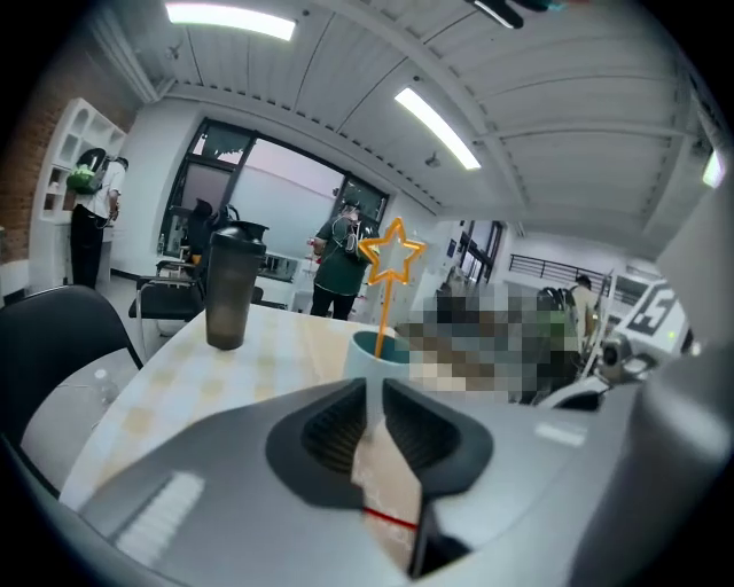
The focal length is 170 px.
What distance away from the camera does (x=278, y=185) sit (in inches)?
89.11

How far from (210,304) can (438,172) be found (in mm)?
3302

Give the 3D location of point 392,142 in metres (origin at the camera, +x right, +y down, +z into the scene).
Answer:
(0.303, -2.215, 2.055)

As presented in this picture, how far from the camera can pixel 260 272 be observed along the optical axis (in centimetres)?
255.7

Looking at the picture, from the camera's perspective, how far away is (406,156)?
2.293m

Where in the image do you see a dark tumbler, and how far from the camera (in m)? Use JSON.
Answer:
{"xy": [231, 286], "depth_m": 0.224}

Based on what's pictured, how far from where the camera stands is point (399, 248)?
2834mm

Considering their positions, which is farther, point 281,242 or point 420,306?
point 420,306

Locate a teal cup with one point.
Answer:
(371, 355)

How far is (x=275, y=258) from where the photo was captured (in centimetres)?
261.6

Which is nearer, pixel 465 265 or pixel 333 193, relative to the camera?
pixel 333 193

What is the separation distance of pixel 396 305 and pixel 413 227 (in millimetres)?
1666

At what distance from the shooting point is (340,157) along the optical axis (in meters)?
2.358

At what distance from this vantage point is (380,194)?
3172 millimetres

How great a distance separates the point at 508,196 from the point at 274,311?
3.510 metres

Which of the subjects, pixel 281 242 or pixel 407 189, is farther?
pixel 407 189

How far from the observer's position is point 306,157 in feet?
7.626

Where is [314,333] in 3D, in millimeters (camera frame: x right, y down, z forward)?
(-149, 103, 432)

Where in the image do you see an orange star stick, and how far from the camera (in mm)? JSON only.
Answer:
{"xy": [390, 256], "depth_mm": 2800}

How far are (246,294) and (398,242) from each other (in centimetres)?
277.0
